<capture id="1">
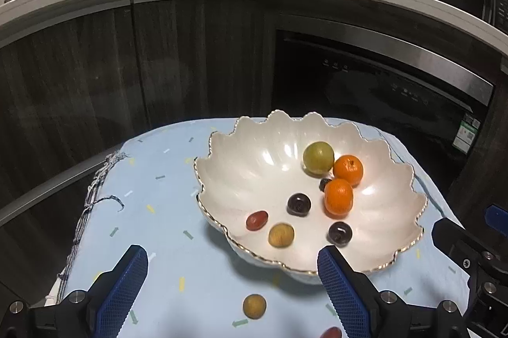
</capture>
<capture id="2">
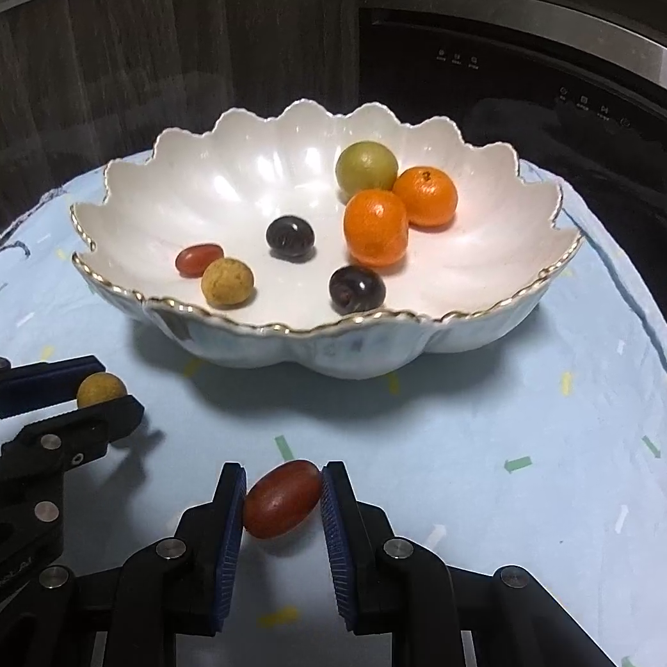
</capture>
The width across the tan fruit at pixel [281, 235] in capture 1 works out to 0.028 metres.
